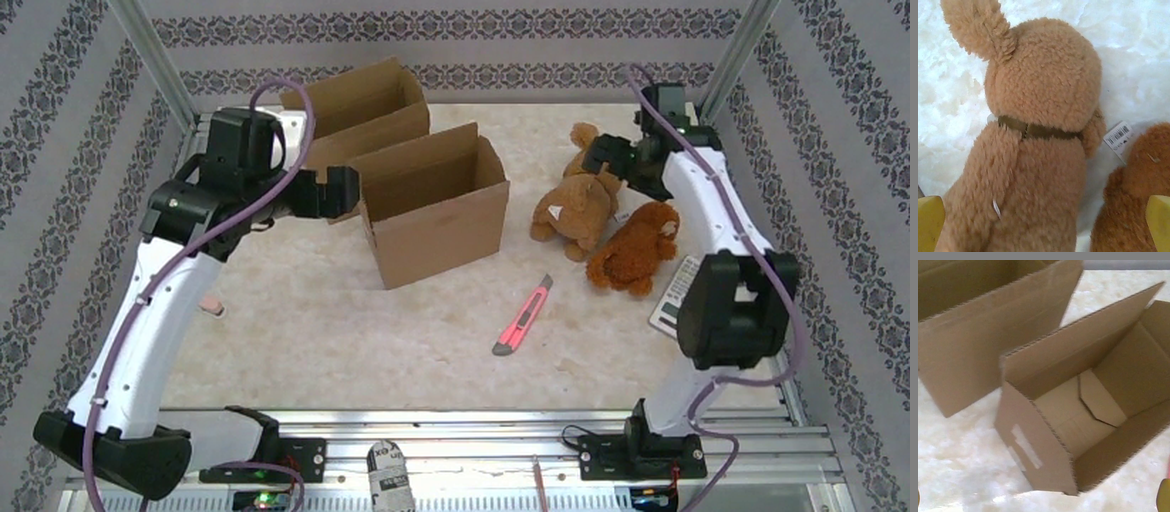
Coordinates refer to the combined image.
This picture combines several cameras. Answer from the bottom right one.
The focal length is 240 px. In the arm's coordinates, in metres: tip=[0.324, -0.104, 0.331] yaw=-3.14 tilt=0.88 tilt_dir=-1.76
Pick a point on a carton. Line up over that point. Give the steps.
Carton: pixel (967, 321)
Where the gripper would land: (992, 499)
Error right in the image ≈ -0.049 m
Error up in the image ≈ 0.161 m
Image right, in the arm's axes = (cos(yaw), sin(yaw)) = (cos(-3.14), sin(-3.14)) = (-1.000, -0.002)
Image up, in the arm's axes = (-sin(yaw), cos(yaw)) = (0.002, -1.000)
Move = error right × image right + error up × image up = -0.049 × (-1.000, -0.002) + 0.161 × (0.002, -1.000) = (0.049, -0.161) m
Goal = tip + move = (0.324, -0.104) + (0.049, -0.161) = (0.373, -0.265) m
Distance to move = √(0.049² + (-0.161)²) = 0.168 m
Lined up to begin with (within 0.02 m)? 0.168 ≥ 0.02, so no
